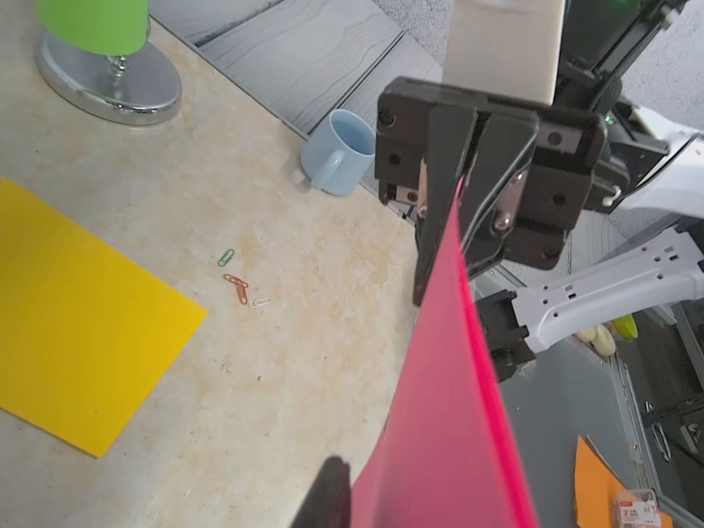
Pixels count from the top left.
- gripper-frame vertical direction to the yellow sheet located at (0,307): down
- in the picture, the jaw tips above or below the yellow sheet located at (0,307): below
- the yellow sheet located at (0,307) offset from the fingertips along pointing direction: 7.7 inches
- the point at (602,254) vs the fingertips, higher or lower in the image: higher
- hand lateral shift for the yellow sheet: 11.8 inches left
